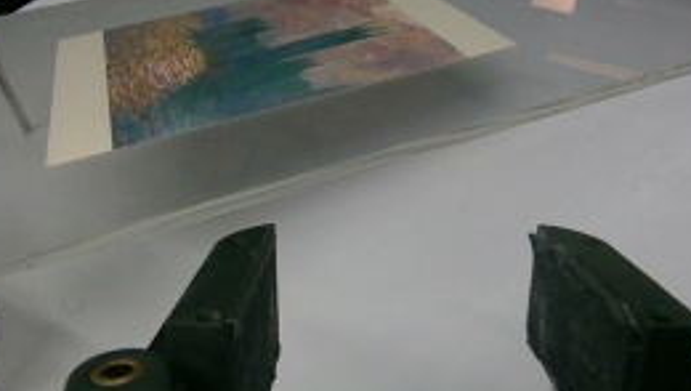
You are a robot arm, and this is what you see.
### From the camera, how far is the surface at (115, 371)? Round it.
around 7 centimeters

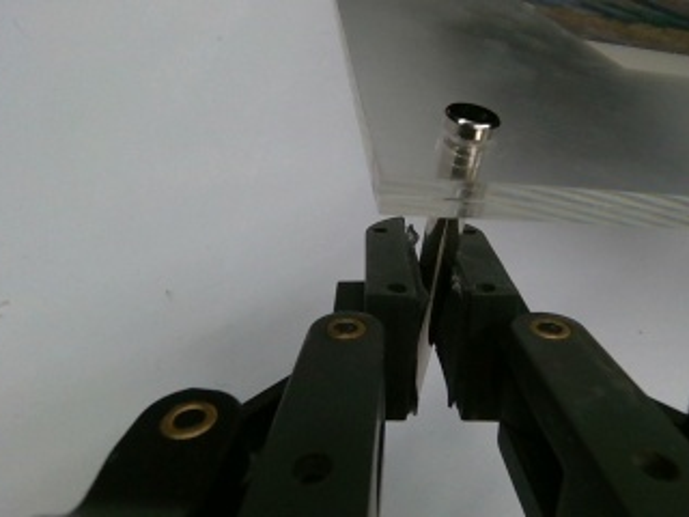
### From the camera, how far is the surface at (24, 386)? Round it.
around 13 centimeters

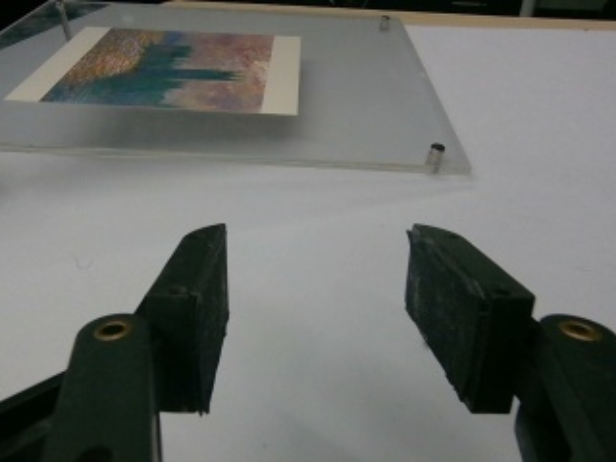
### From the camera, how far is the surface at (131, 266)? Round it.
around 21 centimeters

